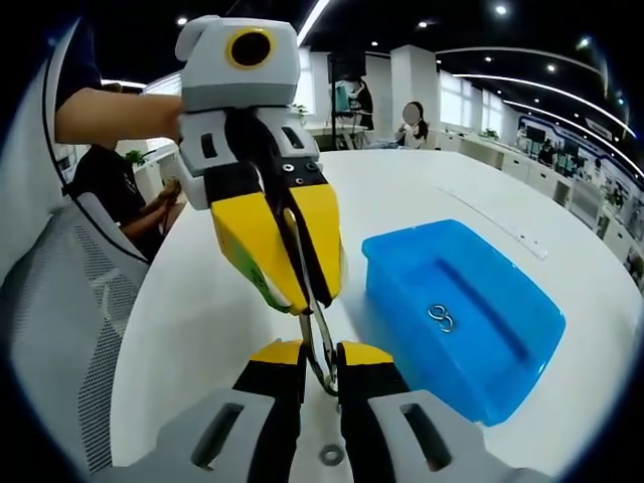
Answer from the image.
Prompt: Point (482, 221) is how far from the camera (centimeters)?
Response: 30.1

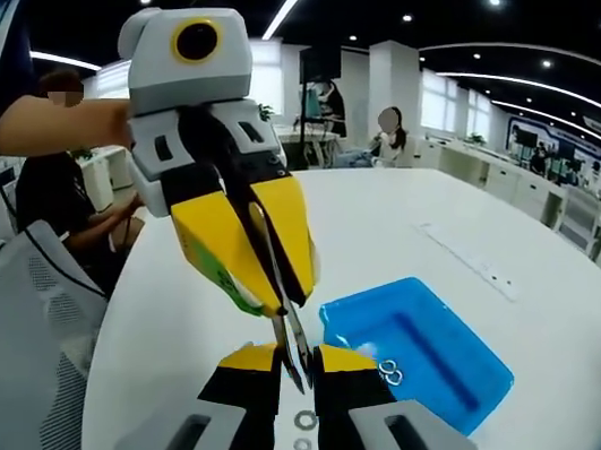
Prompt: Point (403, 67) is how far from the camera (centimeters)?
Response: 329.5

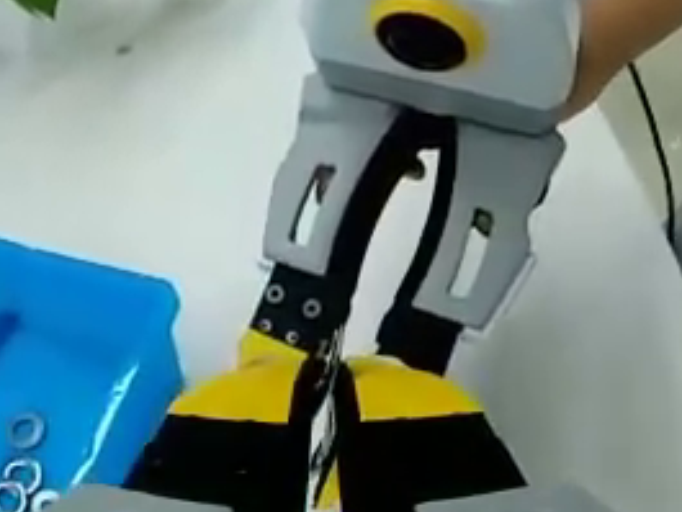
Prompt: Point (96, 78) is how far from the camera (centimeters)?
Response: 45.8

